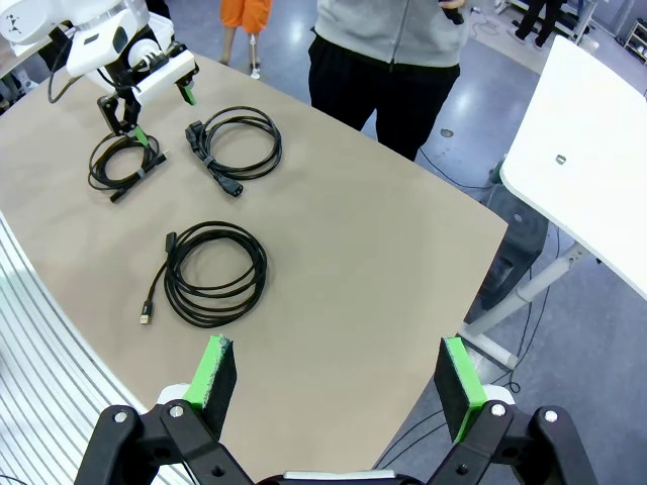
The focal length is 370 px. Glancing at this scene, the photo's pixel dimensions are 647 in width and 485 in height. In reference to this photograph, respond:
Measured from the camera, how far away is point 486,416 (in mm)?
84

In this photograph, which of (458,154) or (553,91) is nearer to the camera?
(553,91)

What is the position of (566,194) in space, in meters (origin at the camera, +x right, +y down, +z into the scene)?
(0.531, -0.126, 0.678)

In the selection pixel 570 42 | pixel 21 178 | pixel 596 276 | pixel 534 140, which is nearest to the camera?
pixel 21 178

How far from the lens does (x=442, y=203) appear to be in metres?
0.618

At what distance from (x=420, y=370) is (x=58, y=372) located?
536mm

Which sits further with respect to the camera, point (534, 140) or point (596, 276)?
point (596, 276)

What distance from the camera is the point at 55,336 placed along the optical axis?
1.474 ft

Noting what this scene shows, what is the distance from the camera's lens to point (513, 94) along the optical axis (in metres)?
2.324

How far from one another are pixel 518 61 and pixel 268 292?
128.91 inches

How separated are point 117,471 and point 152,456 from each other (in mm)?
17

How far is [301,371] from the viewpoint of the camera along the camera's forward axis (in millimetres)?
467

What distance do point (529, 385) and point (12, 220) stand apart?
1797 mm

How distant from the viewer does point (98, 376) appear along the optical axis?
0.433 metres

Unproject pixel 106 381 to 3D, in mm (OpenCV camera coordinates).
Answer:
(-309, 184, 432)

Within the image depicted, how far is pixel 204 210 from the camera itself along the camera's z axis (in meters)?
0.573

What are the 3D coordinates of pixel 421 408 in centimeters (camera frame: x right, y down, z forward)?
(37.0, 60.6, 129.4)

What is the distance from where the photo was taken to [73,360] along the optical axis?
438 millimetres

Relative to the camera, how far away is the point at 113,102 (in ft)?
1.298

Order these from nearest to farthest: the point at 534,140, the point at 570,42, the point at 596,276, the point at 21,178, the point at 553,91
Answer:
the point at 21,178, the point at 534,140, the point at 553,91, the point at 570,42, the point at 596,276

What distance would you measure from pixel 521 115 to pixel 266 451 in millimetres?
2605

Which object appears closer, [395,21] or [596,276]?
[395,21]

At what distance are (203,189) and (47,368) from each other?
0.397 m
